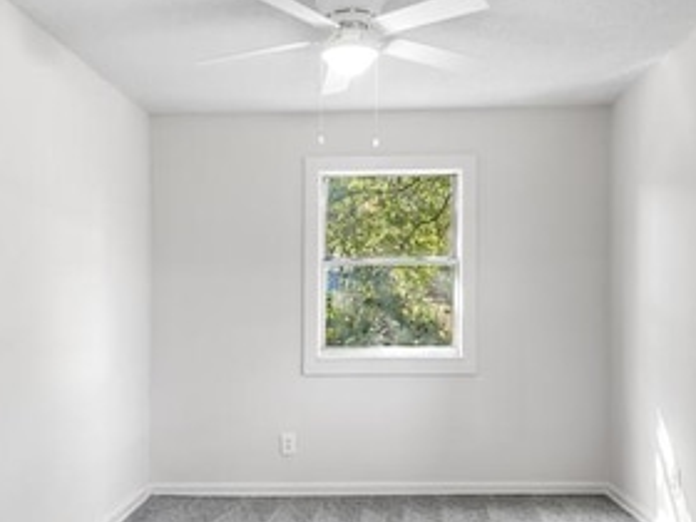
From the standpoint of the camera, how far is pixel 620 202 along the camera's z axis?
454cm

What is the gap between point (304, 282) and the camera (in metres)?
4.84

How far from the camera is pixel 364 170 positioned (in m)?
4.90

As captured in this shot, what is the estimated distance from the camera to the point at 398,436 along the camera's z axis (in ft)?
15.5

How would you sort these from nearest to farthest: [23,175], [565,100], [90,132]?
[23,175], [90,132], [565,100]

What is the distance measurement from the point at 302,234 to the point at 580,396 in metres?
2.06

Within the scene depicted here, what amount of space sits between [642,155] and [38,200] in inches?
123

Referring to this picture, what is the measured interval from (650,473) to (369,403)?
1.72 metres

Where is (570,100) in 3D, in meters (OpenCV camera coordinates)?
(1.37, -0.97, 4.68)

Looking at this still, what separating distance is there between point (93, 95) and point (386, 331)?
2253mm

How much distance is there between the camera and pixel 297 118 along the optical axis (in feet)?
16.1

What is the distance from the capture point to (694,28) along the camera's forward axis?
3460 mm

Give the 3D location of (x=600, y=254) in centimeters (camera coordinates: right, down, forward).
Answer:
(161, -3, 477)

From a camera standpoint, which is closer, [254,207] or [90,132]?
[90,132]

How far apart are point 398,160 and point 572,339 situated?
1.60 meters

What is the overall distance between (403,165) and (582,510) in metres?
2.38

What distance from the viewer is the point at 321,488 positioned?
15.4 ft

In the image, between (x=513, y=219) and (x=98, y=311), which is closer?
(x=98, y=311)

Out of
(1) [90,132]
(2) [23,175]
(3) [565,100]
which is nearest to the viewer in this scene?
(2) [23,175]

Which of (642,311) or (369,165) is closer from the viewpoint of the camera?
(642,311)

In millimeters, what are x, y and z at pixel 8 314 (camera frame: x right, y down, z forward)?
(-1353, 221, 2981)

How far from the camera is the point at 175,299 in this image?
4866mm

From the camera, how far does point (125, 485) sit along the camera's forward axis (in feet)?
14.0
